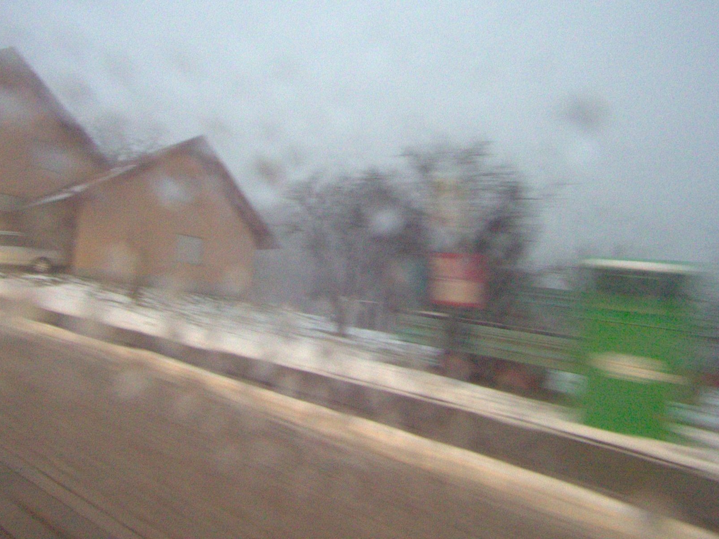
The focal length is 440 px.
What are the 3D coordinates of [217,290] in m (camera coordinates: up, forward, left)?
(-1.00, 21.47, 7.01)

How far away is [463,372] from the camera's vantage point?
7.84 m

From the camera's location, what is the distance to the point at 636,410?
5.16 metres

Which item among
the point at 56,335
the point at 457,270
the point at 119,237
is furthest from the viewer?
the point at 119,237

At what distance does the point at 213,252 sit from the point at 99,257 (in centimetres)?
521

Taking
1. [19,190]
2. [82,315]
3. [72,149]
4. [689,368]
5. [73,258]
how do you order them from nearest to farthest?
[689,368]
[82,315]
[73,258]
[19,190]
[72,149]

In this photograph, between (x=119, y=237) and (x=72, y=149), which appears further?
(x=72, y=149)

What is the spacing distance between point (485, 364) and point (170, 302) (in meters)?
12.2

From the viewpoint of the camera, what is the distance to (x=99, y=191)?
16525mm

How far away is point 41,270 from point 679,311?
749 inches

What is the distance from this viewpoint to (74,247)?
54.2 feet

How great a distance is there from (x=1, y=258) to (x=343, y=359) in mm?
14362

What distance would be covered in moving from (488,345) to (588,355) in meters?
2.18

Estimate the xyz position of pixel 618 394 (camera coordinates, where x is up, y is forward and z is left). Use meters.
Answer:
(-1.39, 5.25, -2.99)

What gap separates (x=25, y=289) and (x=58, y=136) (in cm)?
1310

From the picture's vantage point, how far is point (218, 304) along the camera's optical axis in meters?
18.6

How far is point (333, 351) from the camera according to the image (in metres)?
9.05

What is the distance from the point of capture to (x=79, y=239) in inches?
653

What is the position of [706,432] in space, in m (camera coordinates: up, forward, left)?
(-2.20, 6.36, -4.82)

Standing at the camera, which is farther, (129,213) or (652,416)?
(129,213)

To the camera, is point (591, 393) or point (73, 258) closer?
point (591, 393)

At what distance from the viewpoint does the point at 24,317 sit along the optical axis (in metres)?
8.06

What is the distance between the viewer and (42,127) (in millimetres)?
20699
